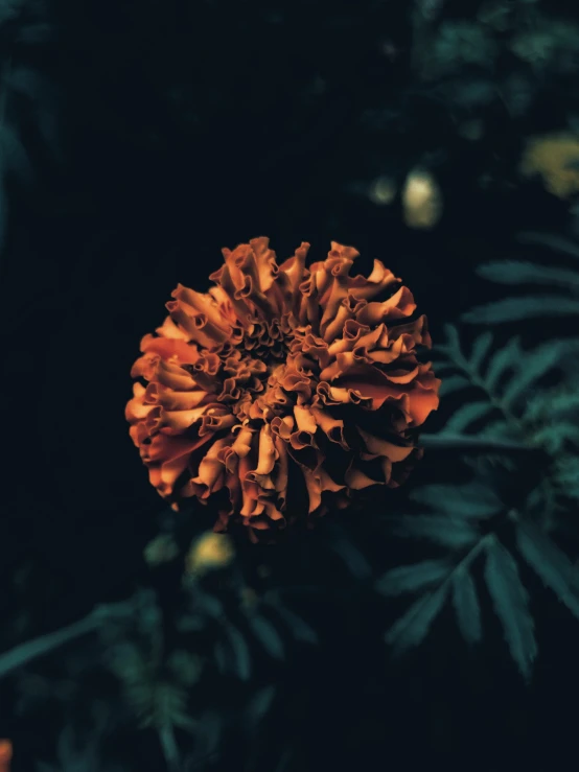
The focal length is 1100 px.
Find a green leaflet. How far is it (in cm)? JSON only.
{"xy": [511, 605], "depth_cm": 22.5}
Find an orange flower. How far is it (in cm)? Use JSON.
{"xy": [282, 388], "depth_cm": 23.9}
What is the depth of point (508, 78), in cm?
29.4
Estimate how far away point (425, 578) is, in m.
0.240
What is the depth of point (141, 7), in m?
0.301
